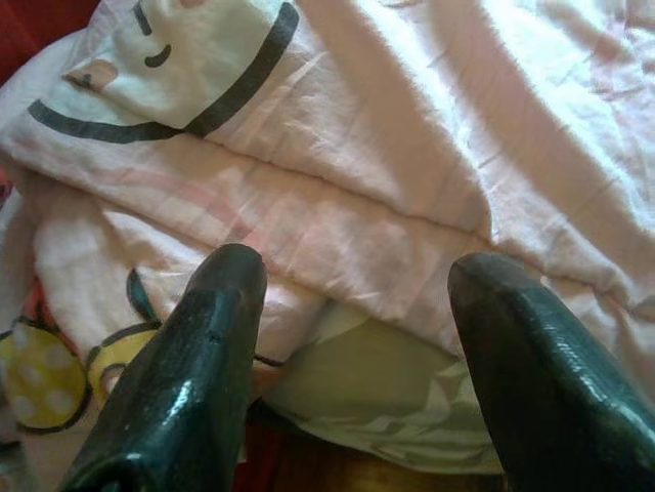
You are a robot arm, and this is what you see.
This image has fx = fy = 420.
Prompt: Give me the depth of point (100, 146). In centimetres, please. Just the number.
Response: 21.3

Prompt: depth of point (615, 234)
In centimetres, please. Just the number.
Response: 17.9

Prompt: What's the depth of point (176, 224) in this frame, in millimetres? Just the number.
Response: 205

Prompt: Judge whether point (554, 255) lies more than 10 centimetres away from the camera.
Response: yep

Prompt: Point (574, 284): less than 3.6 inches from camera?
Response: nope

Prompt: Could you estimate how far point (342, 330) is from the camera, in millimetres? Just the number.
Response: 220

